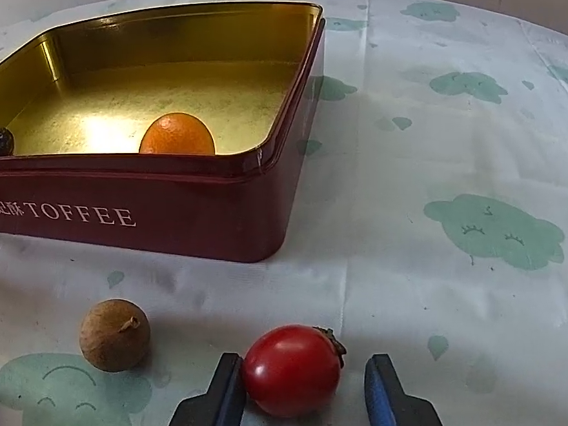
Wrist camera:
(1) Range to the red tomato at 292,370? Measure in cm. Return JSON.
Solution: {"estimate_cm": 11}
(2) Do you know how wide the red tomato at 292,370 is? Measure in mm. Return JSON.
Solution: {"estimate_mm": 28}
